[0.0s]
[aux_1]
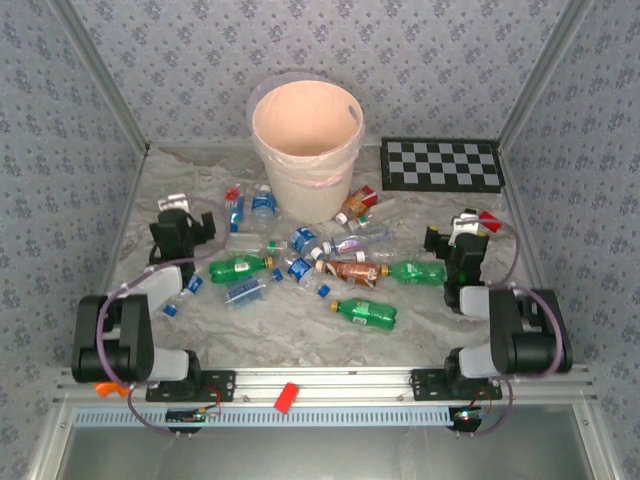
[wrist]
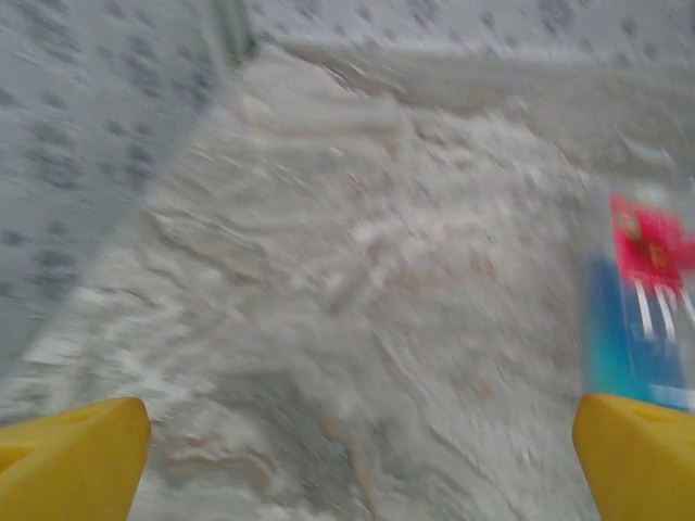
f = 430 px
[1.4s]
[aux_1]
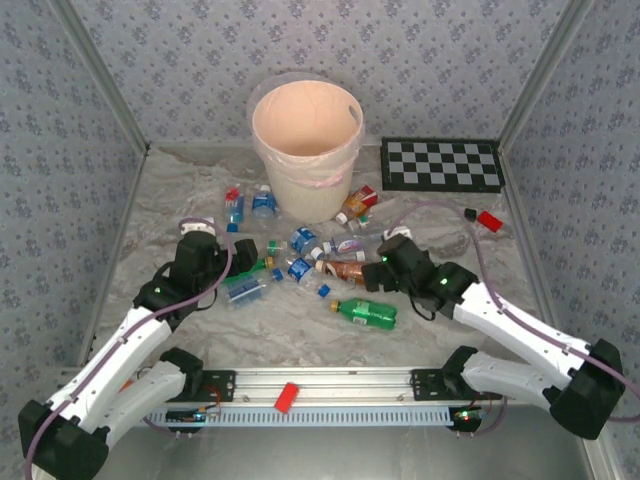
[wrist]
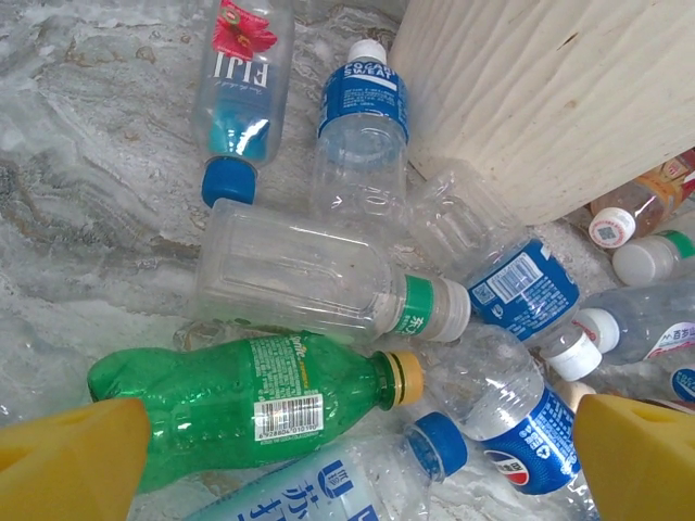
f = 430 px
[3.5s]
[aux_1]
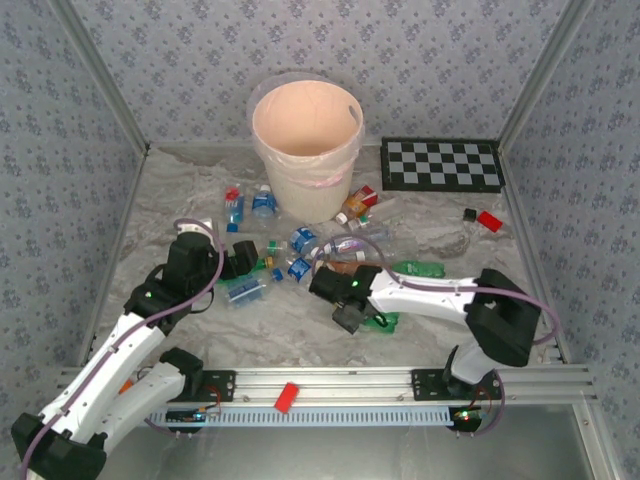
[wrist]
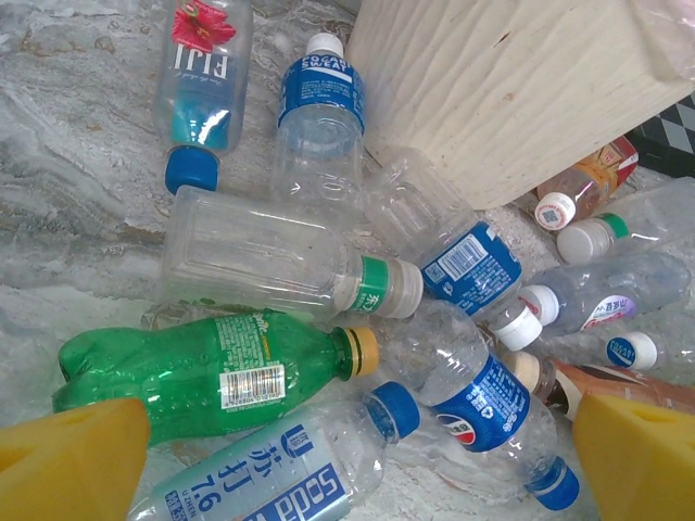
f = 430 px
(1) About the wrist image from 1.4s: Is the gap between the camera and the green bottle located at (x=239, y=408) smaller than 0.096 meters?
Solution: nope
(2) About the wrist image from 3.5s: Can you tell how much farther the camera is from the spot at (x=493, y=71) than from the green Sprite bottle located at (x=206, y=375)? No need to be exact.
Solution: 0.05 meters
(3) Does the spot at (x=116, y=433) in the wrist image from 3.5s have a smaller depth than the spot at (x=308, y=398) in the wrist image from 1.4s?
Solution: yep
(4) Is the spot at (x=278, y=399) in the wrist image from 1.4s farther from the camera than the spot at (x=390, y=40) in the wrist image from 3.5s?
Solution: nope
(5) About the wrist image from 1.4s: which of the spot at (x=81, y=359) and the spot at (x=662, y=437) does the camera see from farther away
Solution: the spot at (x=81, y=359)
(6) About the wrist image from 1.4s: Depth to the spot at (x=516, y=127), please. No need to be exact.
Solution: 0.26 meters
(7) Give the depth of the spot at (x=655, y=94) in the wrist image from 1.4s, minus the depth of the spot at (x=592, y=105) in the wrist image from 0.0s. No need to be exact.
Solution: -0.11 meters
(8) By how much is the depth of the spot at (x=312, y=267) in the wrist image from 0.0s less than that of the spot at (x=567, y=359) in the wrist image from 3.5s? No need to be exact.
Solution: 0.10 meters
